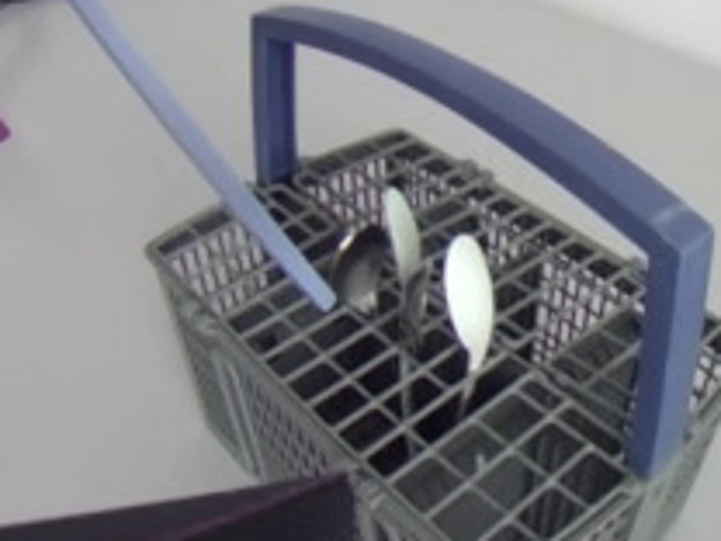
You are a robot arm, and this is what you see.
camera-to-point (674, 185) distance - 563 mm
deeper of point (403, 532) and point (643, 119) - point (643, 119)
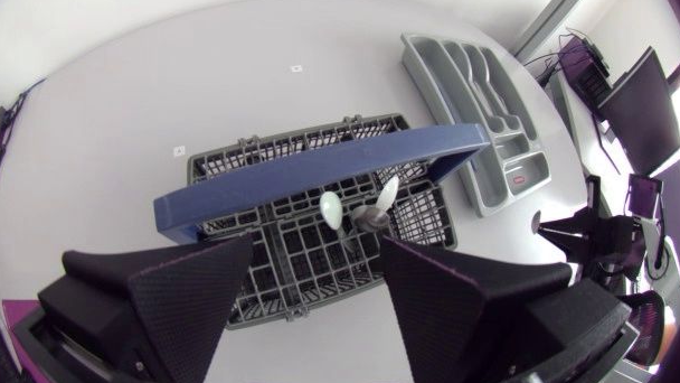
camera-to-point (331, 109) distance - 379 mm
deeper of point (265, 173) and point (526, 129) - point (526, 129)
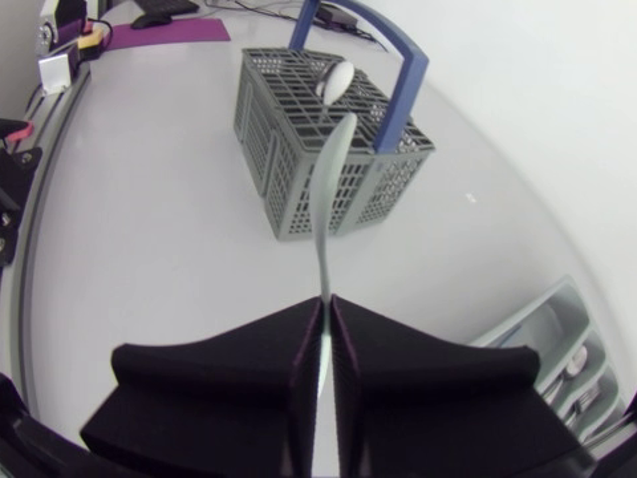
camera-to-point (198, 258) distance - 272 mm
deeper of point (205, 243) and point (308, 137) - point (205, 243)
